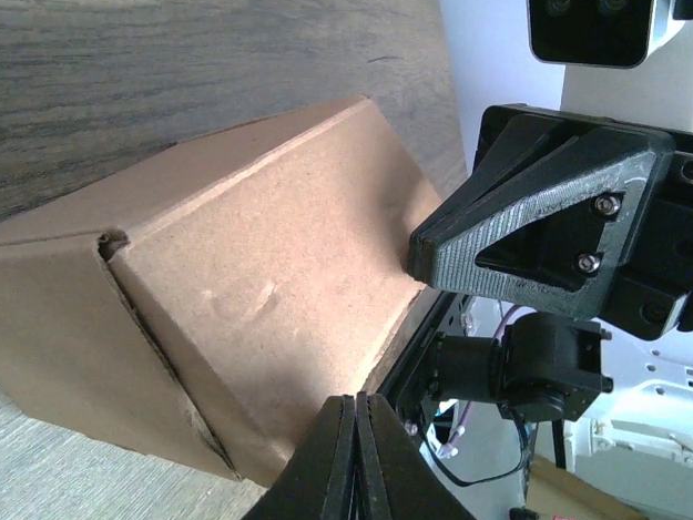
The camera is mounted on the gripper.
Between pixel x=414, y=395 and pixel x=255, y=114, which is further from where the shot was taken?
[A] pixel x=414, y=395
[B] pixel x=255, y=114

[A]

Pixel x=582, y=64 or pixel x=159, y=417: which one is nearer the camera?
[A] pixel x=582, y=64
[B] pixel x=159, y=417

[B]

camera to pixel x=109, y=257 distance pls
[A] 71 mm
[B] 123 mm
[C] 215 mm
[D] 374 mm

[A]

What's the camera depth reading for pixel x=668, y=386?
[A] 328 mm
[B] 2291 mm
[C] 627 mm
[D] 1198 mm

[A]

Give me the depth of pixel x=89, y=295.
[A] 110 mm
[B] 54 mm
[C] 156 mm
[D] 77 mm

[D]

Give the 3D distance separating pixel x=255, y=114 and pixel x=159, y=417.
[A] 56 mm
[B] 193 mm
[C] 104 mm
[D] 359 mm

[B]

